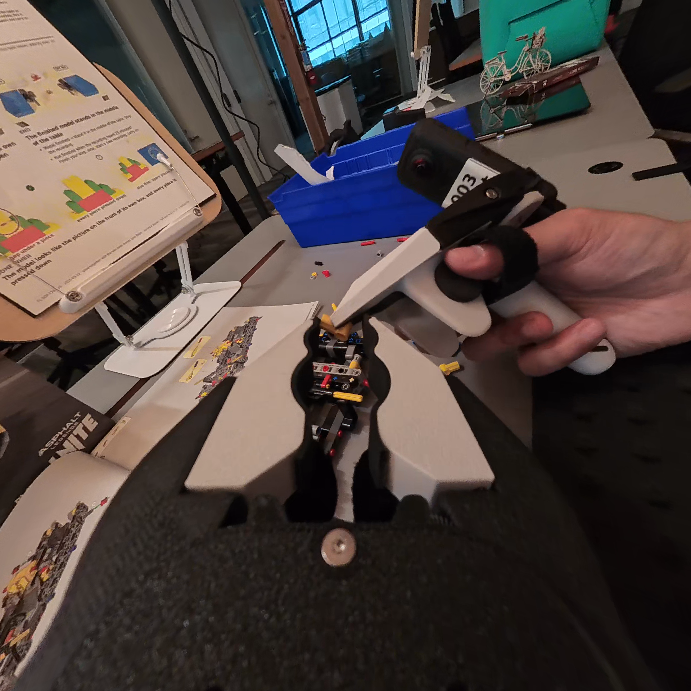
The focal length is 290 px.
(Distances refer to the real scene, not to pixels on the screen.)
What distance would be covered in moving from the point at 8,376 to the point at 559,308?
46.6cm

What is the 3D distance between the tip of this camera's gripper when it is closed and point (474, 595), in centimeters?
12.2

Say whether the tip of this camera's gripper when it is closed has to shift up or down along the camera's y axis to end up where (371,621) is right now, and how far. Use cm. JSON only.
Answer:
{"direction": "down", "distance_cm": 5.4}

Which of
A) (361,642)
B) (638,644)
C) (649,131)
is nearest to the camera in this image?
(361,642)

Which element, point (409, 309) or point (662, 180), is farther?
point (662, 180)

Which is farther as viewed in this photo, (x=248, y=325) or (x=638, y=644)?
(x=248, y=325)

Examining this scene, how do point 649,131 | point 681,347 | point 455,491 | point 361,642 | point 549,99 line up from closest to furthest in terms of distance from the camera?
point 361,642, point 455,491, point 681,347, point 649,131, point 549,99

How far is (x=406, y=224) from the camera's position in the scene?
43.0 cm

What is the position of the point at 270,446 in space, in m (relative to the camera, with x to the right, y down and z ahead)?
(-0.018, 0.025, 0.071)

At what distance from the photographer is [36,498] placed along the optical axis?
0.914ft

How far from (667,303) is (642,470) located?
0.09 metres

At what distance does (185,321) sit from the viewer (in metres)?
0.48

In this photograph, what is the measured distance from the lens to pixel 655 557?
0.12m

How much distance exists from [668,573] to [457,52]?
4136 mm

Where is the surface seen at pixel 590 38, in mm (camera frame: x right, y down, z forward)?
(695, -873, 825)

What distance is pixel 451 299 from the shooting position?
0.14 m

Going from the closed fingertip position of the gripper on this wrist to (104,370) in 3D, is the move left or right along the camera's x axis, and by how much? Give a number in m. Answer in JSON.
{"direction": "left", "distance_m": 0.392}

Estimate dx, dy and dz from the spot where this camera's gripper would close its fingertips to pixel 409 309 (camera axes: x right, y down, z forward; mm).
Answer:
(38, -7, 21)

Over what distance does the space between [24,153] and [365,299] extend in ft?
1.47

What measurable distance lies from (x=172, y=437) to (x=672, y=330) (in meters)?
0.23

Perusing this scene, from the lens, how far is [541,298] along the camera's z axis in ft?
0.55

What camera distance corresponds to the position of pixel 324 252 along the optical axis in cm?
50.7

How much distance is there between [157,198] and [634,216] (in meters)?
0.49

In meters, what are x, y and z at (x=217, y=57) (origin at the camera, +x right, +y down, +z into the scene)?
(-1.773, -3.993, 4.018)

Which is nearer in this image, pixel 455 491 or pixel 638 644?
pixel 455 491

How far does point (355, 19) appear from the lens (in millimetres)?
4892

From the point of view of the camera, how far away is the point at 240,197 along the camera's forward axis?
168.65 inches
